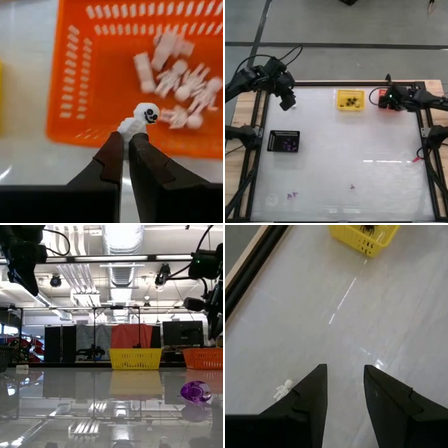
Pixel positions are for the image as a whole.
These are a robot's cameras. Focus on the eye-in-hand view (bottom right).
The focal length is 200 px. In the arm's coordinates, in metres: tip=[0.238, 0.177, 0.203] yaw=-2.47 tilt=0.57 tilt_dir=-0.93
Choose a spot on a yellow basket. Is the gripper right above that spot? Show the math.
Yellow basket: pixel (367, 237)
Spot straight below the gripper: (333, 379)
Gap right in the picture ≈ 0.051 m
Gap up in the picture ≈ 0.207 m
Picture right, in the arm's axes = (cos(yaw), sin(yaw)) = (cos(-2.47), sin(-2.47)) = (-0.783, -0.622)
Picture up, in the arm's axes = (-sin(yaw), cos(yaw)) = (0.622, -0.783)
Move = gap right × picture right + gap up × picture up = 0.051 × (-0.783, -0.622) + 0.207 × (0.622, -0.783) = (0.089, -0.194) m
New position = tip + move = (0.238, 0.177) + (0.089, -0.194) = (0.327, -0.017) m
Length of the move = √(0.089² + (-0.194)²) = 0.213 m
Lined up (within 0.02 m)? 0.213 ≥ 0.02, so no
